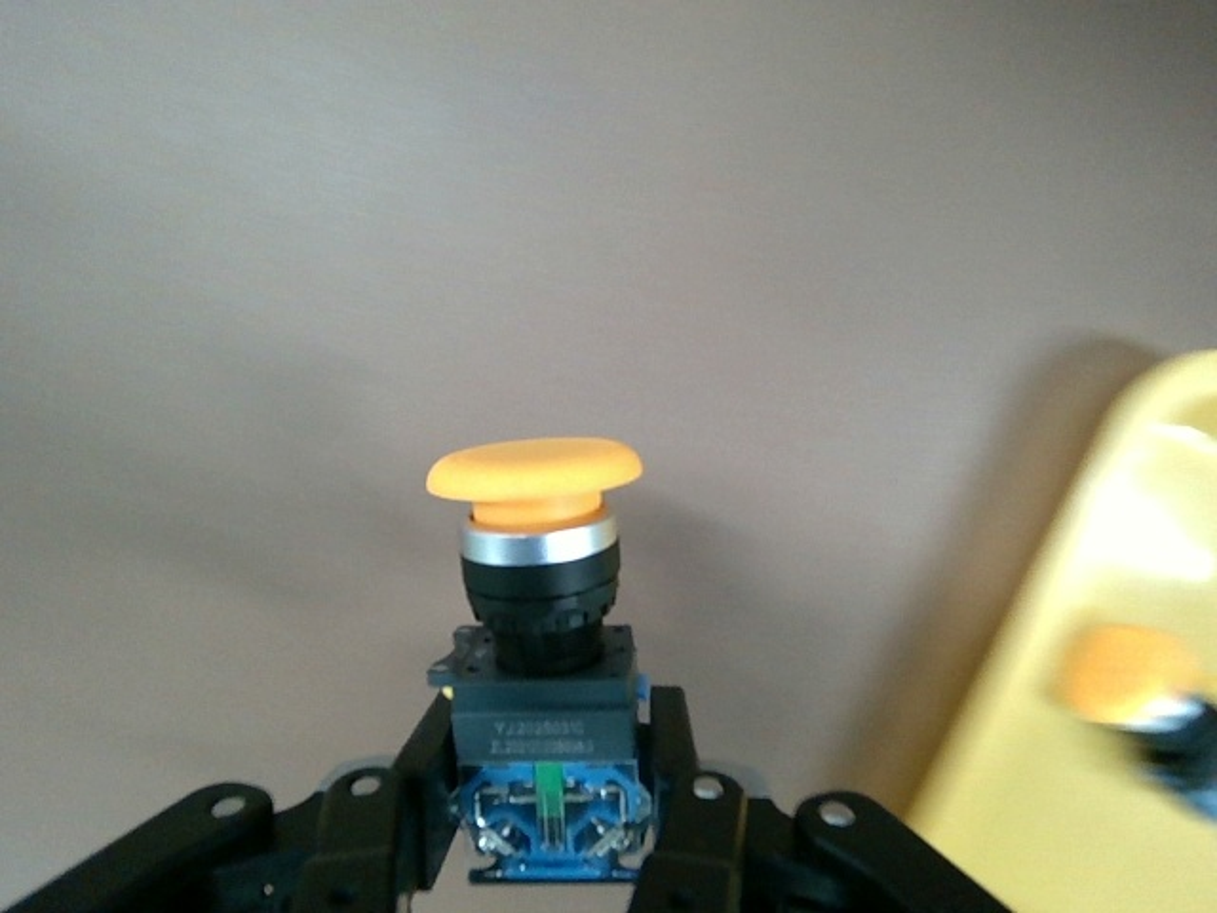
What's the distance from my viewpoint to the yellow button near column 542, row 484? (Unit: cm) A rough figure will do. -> 13 centimetres from the camera.
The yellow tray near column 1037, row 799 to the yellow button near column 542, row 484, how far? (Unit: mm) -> My estimate is 267 millimetres.
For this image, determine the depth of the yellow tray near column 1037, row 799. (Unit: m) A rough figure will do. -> It's about 0.28 metres away.
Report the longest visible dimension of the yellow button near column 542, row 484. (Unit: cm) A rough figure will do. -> Roughly 4 centimetres.
